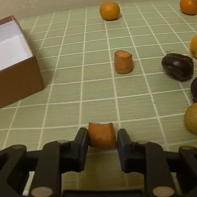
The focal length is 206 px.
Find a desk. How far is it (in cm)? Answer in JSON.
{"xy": [67, 74], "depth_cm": 26.4}
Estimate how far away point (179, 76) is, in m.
0.221
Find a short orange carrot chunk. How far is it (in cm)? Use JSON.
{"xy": [101, 138], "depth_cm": 14.4}
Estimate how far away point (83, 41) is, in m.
0.330
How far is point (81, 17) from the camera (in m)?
0.416
